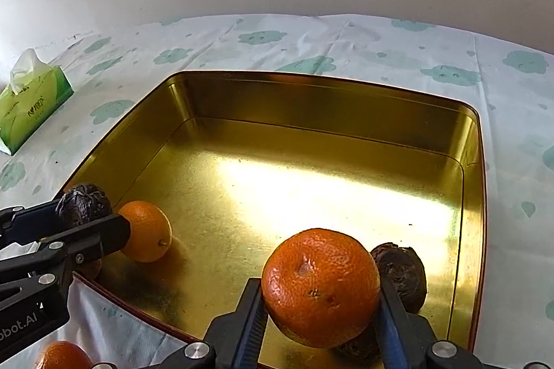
Q: Is the mandarin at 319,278 too wide relative to a 2 inches gripper opening?
A. Yes
B. No
A: B.
Q: What depth direction, closer to the camera or farther from it, takes the tray at 247,160 to the mandarin?
A. closer
B. farther
A: A.
Q: If the robot picked up the tray at 247,160 and carried it over to the mandarin, would it move up or down in the image?
A. down
B. up
A: A.
